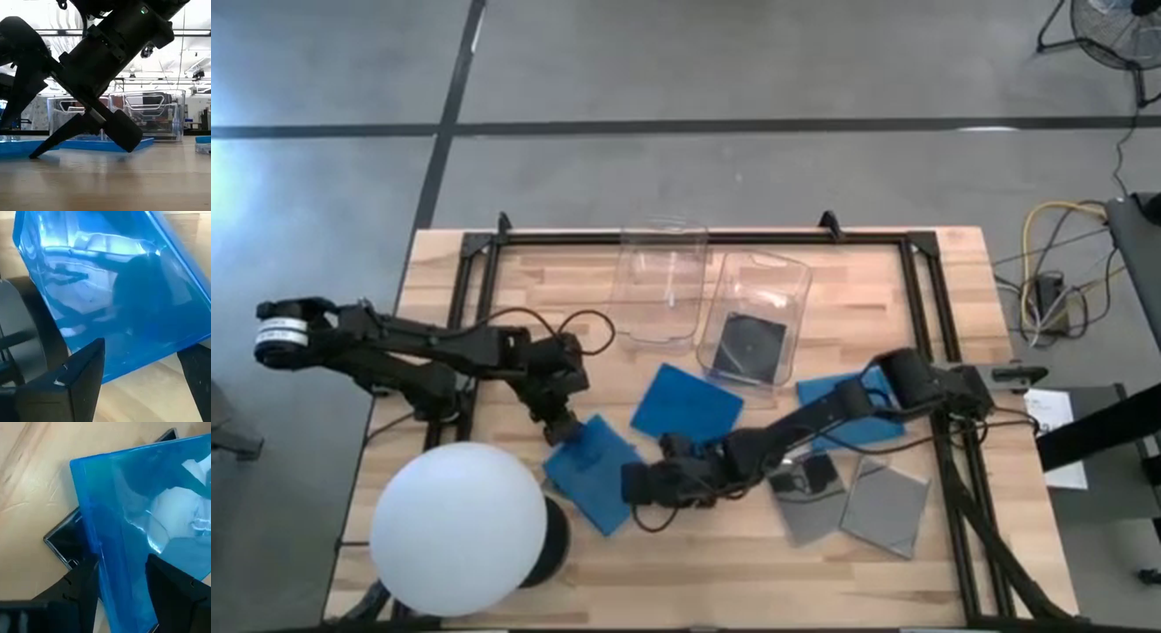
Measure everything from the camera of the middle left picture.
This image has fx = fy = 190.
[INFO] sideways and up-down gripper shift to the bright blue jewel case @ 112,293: left 2 cm, up 3 cm
